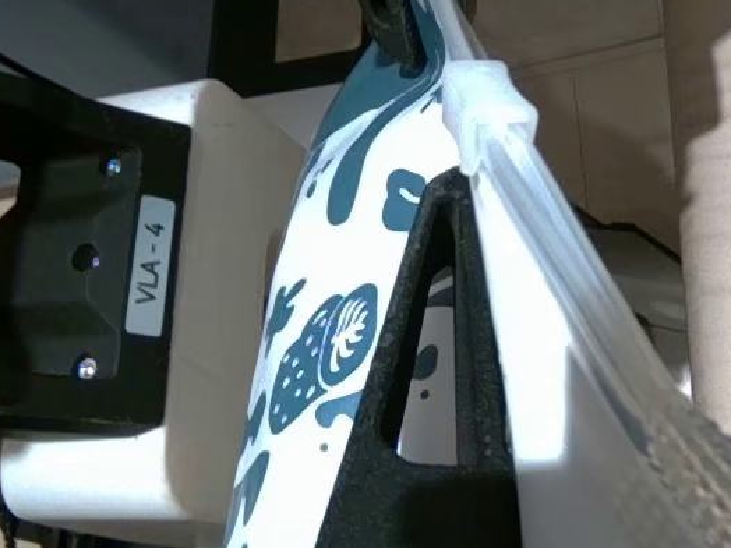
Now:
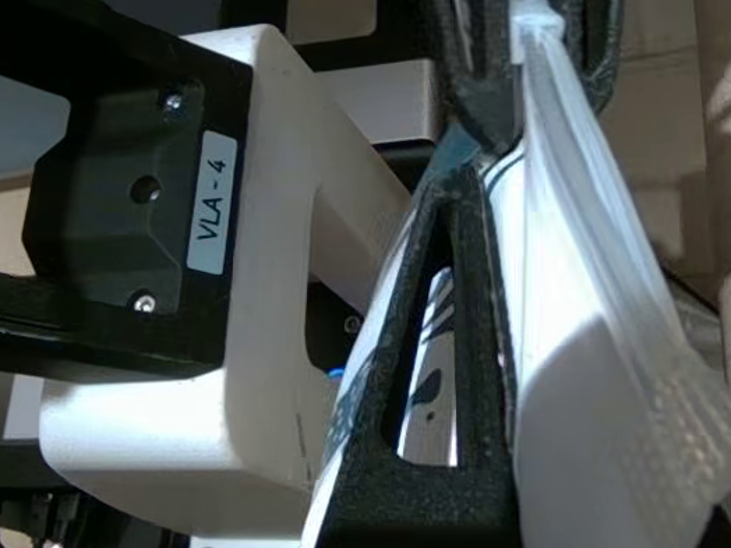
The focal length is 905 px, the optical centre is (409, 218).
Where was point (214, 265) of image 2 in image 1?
[152, 327]
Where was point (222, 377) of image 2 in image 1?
[163, 434]
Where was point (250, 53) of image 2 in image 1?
[189, 112]
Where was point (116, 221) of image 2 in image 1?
[58, 288]
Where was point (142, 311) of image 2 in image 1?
[84, 376]
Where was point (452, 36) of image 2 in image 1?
moved
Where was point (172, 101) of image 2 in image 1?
[113, 165]
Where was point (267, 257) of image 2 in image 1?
[209, 311]
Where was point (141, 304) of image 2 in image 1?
[84, 367]
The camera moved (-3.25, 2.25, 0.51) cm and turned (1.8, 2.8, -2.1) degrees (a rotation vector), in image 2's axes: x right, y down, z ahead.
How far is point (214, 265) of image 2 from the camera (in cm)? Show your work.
In image 1: (152, 327)
Lens distortion: small
Corrected for the turn = (152, 327) rotated by (-1.8, -2.8, 2.1) degrees = (98, 347)
Shift in x = 98 - 214 = -116 px
Pixels from centre = 98 - 409 = -311 px
Depth = (focal length * move right - pixels from centre * move ahead) / shift = (905 * (-3.25) - (-311) * 0.51) / (-116) = (-2941.25 - (-158.61)) / (-116) = -2782.64 / (-116) = 24.0 cm
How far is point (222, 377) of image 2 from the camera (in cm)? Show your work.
In image 1: (163, 434)
Lens distortion: small
Corrected for the turn = (163, 434) rotated by (-1.8, -2.8, 2.1) degrees = (104, 458)
Shift in x = 104 - 222 = -118 px
Pixels from centre = 104 - 409 = -305 px
Depth = (focal length * move right - pixels from centre * move ahead) / shift = (905 * (-3.25) - (-305) * 0.51) / (-118) = (-2941.25 - (-155.55)) / (-118) = -2785.7 / (-118) = 23.6 cm
